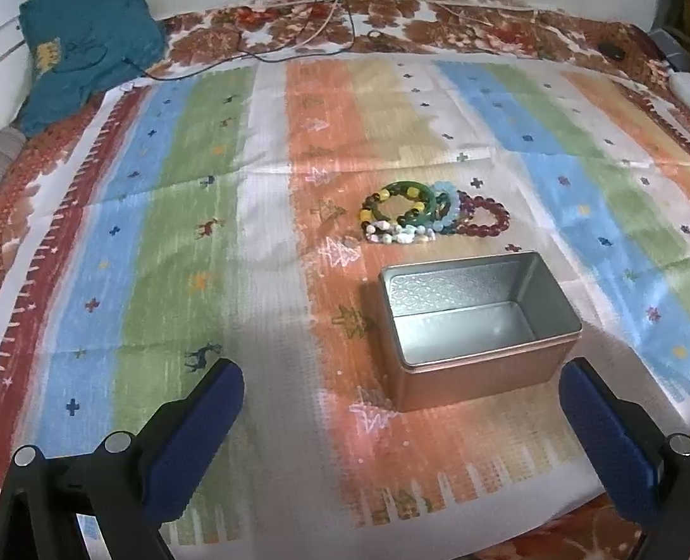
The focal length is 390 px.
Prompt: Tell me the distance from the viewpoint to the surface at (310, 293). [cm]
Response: It's 35.5 centimeters away.

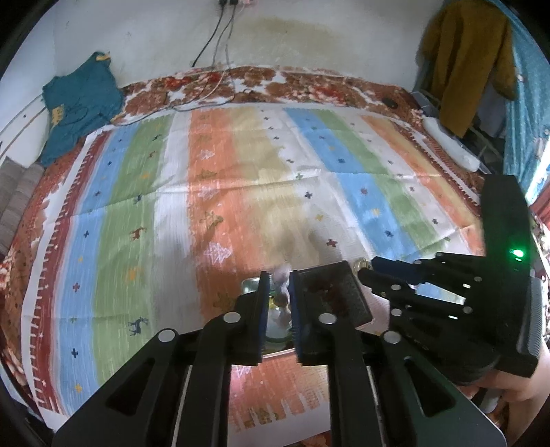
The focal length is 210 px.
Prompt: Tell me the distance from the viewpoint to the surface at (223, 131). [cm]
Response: It's 52.4 centimeters away.

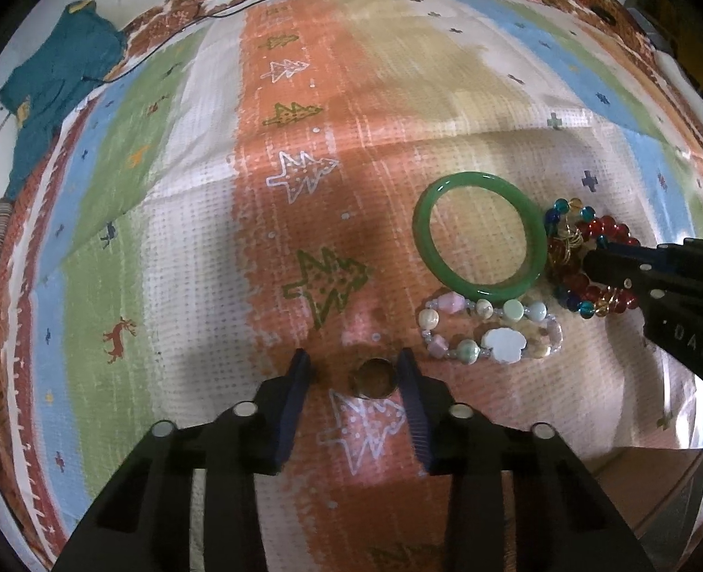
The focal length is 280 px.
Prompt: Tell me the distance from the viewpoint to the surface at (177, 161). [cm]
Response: It's 16.4 centimeters away.

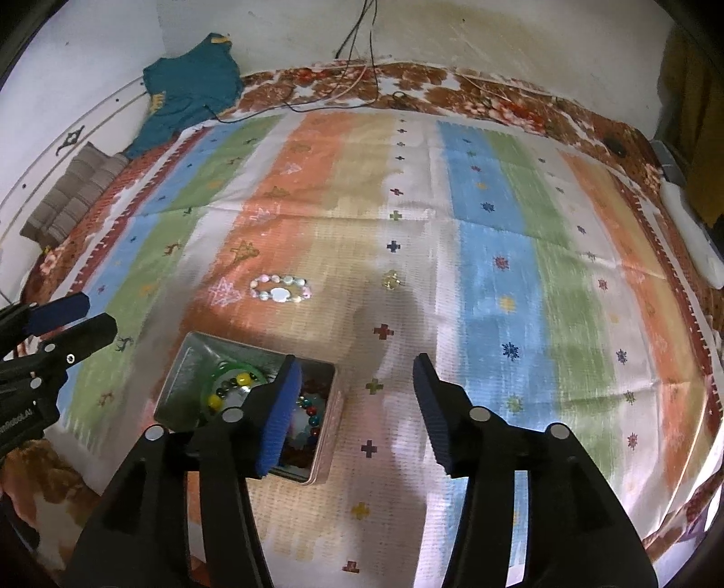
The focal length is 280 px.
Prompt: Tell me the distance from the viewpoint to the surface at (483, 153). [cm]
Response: It's 47.5 centimeters away.

